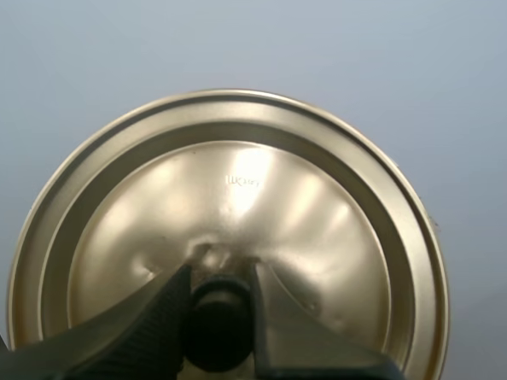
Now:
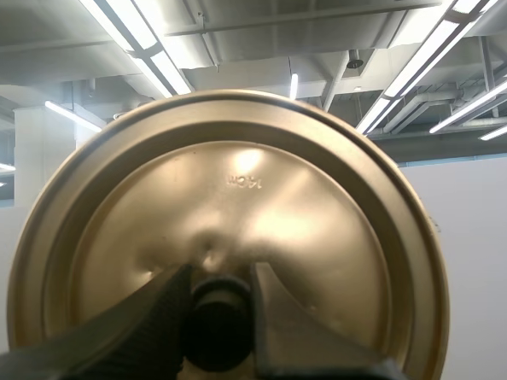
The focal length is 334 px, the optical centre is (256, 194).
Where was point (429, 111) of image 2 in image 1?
out of view
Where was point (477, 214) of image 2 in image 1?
out of view
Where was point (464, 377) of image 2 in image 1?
[462, 168]
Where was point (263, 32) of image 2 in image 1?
out of view
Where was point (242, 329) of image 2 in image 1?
moved
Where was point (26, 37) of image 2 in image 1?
out of view
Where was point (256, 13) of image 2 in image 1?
out of view
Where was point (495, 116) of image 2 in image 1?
out of view
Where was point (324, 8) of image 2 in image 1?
out of view
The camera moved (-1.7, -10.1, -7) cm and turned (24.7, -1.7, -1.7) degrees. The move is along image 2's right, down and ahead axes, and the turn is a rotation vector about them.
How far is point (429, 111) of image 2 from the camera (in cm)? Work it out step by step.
Match in image 1: out of view, so can't triangulate
Estimated depth: about 470.0 cm
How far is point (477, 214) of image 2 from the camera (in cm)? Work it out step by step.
Match in image 1: out of view, so can't triangulate
Estimated depth: about 46.6 cm
